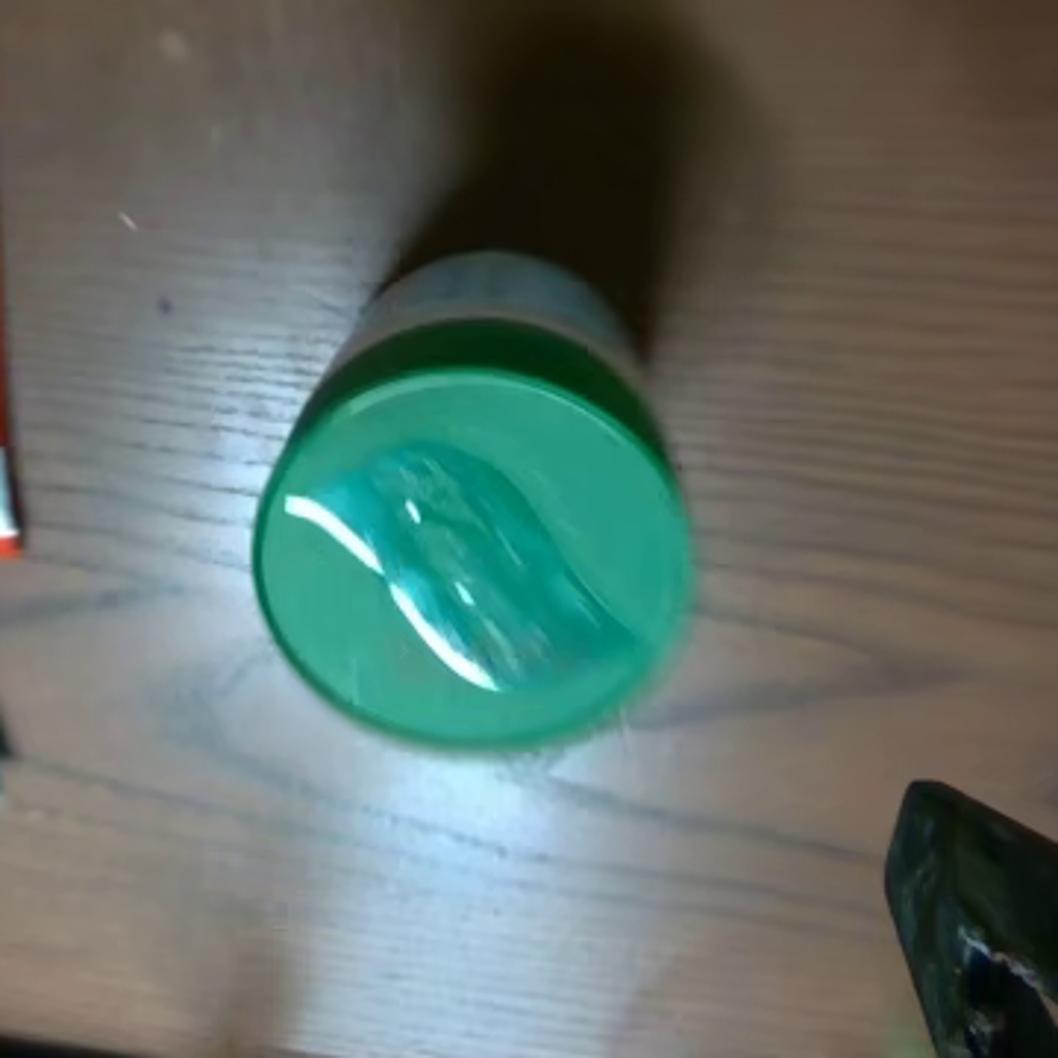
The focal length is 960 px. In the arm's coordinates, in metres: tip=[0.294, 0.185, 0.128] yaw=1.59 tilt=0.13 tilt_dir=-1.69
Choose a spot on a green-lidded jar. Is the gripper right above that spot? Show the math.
Green-lidded jar: at (474, 539)
Going straight down, the gripper lands at: (435, 628)
Gap right in the image ≈ 0.005 m
Gap up in the image ≈ 0.014 m
Image right, in the arm's axes = (cos(yaw), sin(yaw)) = (cos(1.59), sin(1.59)) = (-0.019, 1.000)
Image up, in the arm's axes = (-sin(yaw), cos(yaw)) = (-1.000, -0.019)
Move = gap right * image right + gap up * image up = 0.005 * (-0.019, 1.000) + 0.014 * (-1.000, -0.019) = (-0.014, 0.005) m
Target = tip + move = (0.294, 0.185) + (-0.014, 0.005) = (0.280, 0.190) m
Length of the move = sqrt((-0.014)^2 + 0.005^2) = 0.015 m
Lined up (within 0.02 m)? 0.015 < 0.02, so yes
